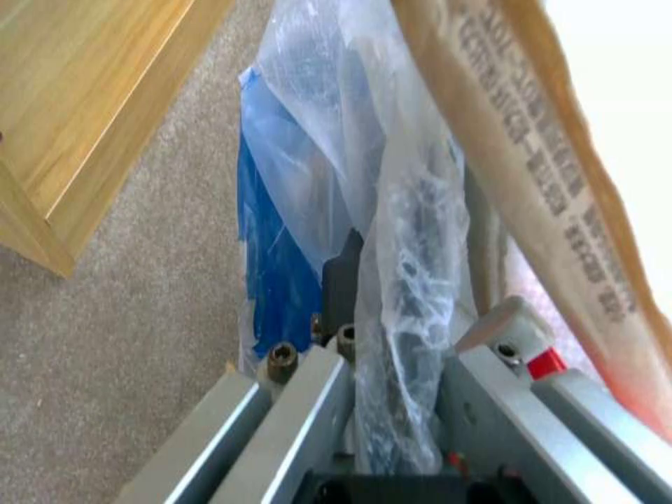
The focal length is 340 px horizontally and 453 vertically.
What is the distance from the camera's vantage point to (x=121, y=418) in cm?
36.7

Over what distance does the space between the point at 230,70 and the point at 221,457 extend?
53.8 cm

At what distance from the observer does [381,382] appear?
0.09 meters

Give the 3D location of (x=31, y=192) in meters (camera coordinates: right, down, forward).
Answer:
(-0.280, -0.043, 0.311)

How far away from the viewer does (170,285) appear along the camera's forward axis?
0.42 m

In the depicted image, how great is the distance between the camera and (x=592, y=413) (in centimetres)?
7.6

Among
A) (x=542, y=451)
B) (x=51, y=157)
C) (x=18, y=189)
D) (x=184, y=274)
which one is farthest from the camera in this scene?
(x=184, y=274)

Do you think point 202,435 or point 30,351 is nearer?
point 202,435

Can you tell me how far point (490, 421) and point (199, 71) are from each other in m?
0.55

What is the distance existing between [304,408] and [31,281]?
436mm

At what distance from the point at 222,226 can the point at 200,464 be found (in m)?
0.42

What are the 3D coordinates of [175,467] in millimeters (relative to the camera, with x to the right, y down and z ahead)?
(-32, 32, 68)

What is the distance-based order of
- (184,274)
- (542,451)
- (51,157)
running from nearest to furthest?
(542,451) → (51,157) → (184,274)

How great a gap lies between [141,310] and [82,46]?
24.8 centimetres

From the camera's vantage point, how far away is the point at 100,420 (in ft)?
1.18

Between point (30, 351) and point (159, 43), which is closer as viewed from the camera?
point (30, 351)

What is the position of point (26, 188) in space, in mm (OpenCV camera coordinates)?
(-282, -45, 308)

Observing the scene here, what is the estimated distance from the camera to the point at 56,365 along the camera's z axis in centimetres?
35.9

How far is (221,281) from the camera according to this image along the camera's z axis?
0.44 metres

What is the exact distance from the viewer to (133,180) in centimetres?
43.9

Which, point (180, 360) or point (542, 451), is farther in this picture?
point (180, 360)

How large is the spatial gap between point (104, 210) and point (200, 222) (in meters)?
0.11

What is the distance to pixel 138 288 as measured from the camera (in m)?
0.41
